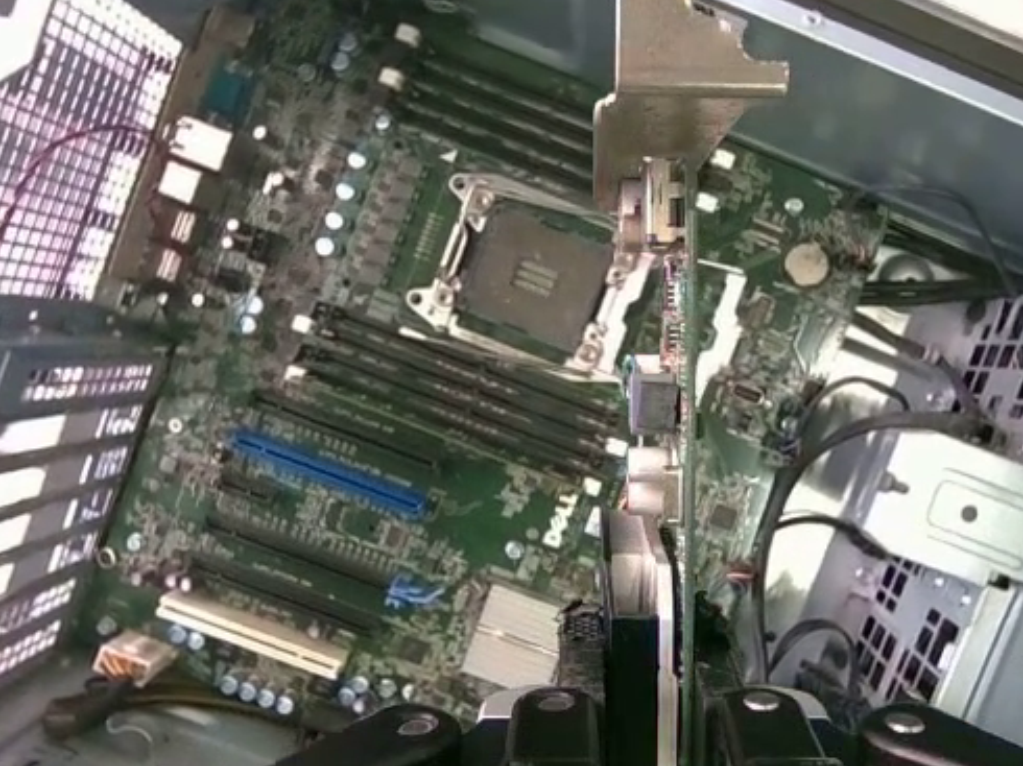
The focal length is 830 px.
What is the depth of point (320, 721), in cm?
36.7
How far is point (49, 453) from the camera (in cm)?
31.0
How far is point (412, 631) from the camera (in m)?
0.382
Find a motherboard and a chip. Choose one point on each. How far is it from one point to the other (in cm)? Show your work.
Motherboard: pixel (366, 247), depth: about 37.2 cm
Chip: pixel (533, 282), depth: about 37.4 cm
Offset in the image plane: about 7.7 cm
Depth offset = 37.4 - 37.2 = 0.2 cm
Distance = sqrt(offset in the image plane^2 + depth offset^2) = sqrt(7.7^2 + 0.2^2) = 7.7 cm
